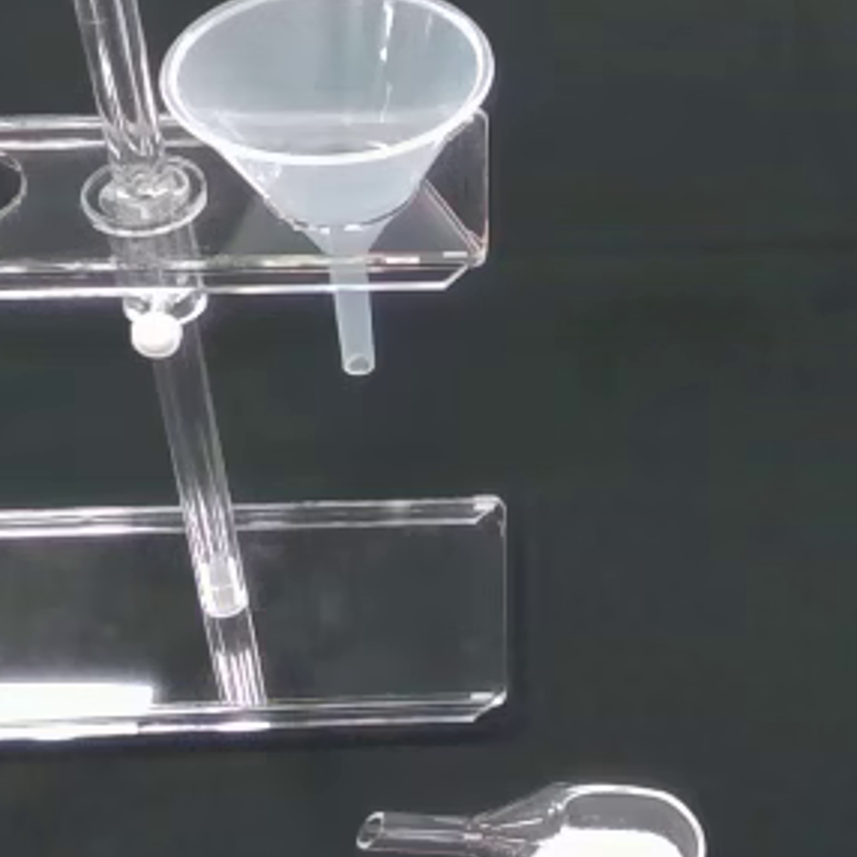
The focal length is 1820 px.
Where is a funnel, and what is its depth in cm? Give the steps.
Location: (328, 100)
Edges: (269, 205), (493, 54)
Size in the image = sqrt((493 - 269)^2 + (205 - 54)^2) = 270 px
Actual size ≈ 7.3 cm
Distance from the camera = focal length * actual size / size in the image = 1820 * 7.3 / 270 = 49.2 cm
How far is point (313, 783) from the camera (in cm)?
59.1
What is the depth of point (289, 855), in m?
0.571
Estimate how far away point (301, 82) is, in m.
0.523
